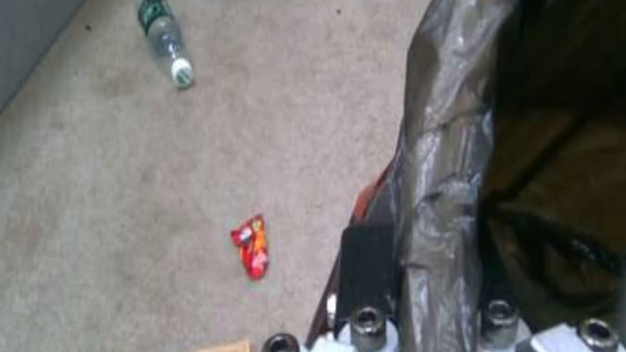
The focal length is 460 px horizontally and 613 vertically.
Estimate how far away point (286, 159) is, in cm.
72.2
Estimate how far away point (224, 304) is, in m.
0.56
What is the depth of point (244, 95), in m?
0.81
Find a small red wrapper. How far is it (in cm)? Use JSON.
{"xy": [251, 242], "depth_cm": 61.4}
